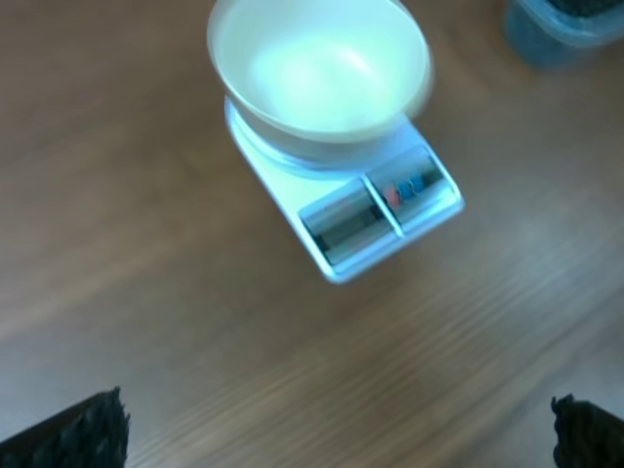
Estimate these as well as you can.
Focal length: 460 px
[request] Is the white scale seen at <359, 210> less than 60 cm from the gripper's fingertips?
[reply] yes
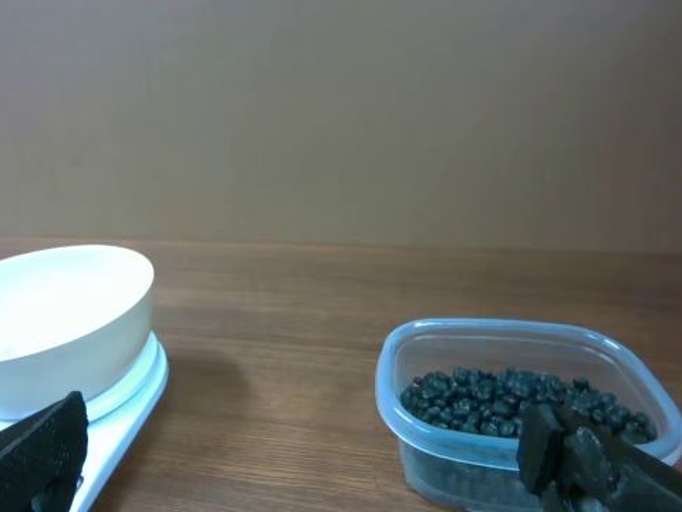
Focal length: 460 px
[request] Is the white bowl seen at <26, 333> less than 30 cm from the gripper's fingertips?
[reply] no
